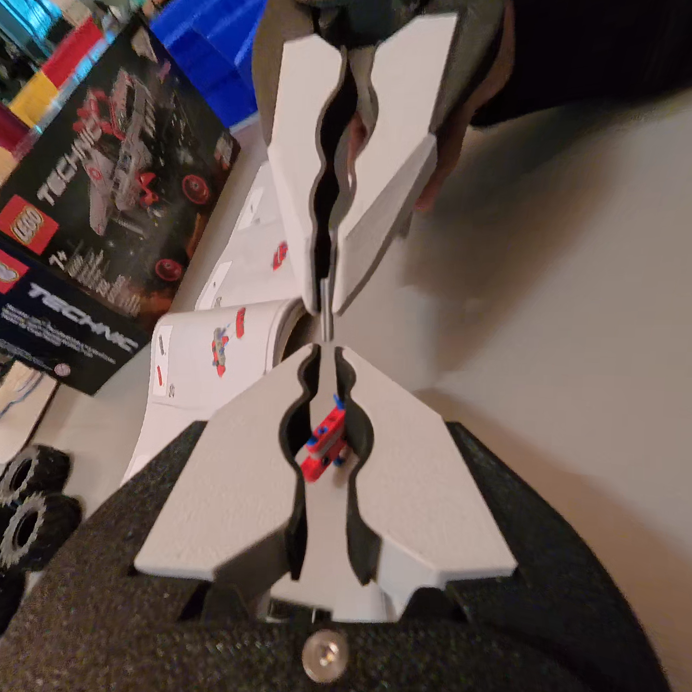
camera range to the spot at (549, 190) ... 21 cm.
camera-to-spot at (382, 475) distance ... 8 cm.
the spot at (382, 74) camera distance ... 14 cm.
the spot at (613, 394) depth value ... 15 cm.
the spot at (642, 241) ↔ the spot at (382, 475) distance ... 16 cm.
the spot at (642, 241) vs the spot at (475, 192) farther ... The spot at (475, 192).
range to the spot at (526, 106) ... 23 cm.
